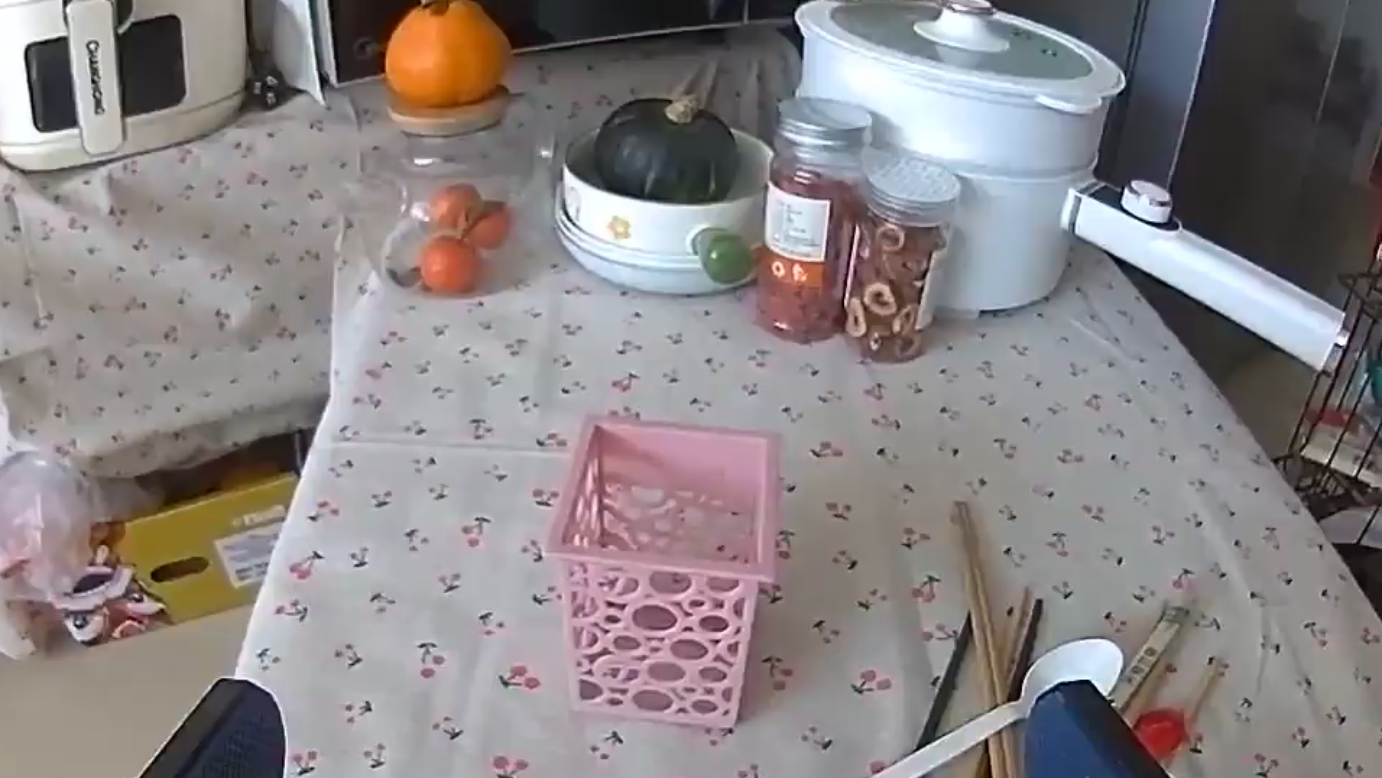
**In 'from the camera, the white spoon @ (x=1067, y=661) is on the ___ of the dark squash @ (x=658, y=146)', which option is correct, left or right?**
right

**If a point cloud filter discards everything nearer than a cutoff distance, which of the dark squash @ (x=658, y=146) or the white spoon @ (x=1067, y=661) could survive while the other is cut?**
the dark squash

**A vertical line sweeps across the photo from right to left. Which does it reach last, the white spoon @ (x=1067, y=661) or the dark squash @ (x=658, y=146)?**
the dark squash

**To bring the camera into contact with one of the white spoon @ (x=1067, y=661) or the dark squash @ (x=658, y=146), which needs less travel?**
the white spoon

